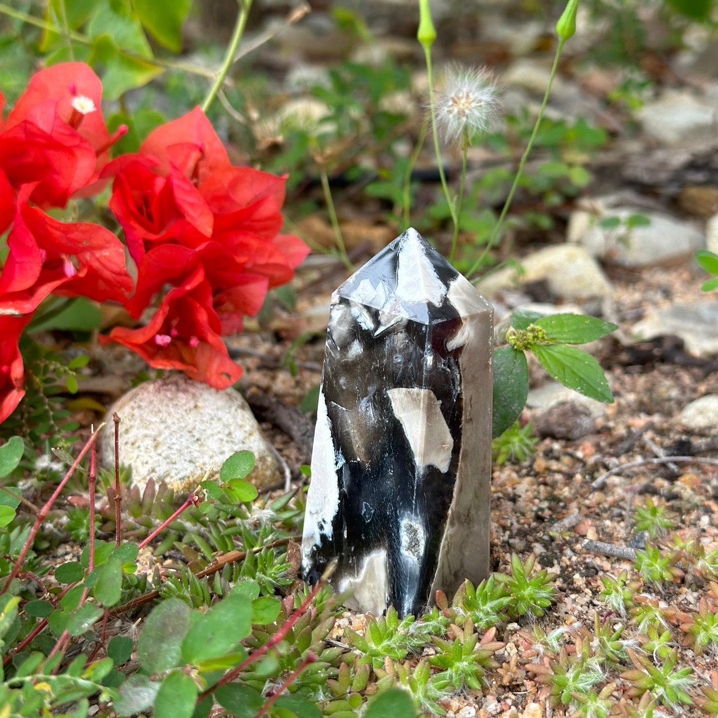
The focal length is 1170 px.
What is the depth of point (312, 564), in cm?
29.9
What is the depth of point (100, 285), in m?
0.32
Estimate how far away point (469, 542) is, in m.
0.29
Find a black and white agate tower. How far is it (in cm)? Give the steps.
Pixel: (402, 433)
Edges: (379, 614), (414, 229)
Size in the image = √((414 - 379)² + (614 - 229)²) = 387 px
Real size ≈ 9.3 cm
Depth = focal length × real size / size in the image = 1170 × 9.3 / 387 = 28.1 cm
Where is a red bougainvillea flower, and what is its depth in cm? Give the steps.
Pixel: (202, 219)
Edges: (140, 148), (265, 295)
Size in the image = √((265 - 140)² + (295 - 148)²) = 193 px
Real size ≈ 5.5 cm
Depth = focal length × real size / size in the image = 1170 × 5.5 / 193 = 33.3 cm
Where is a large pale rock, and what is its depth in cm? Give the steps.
Pixel: (185, 433)
Edges: (107, 426), (268, 444)
Size in the image = √((268 - 107)² + (444 - 426)²) = 162 px
Real size ≈ 4.7 cm
Depth = focal length × real size / size in the image = 1170 × 4.7 / 162 = 33.9 cm
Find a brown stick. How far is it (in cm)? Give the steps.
Pixel: (118, 480)
Edges: (115, 411), (118, 546)
Size in the image = √((118 - 115)² + (546 - 411)²) = 135 px
Real size ≈ 3.2 cm
Depth = focal length × real size / size in the image = 1170 × 3.2 / 135 = 27.7 cm
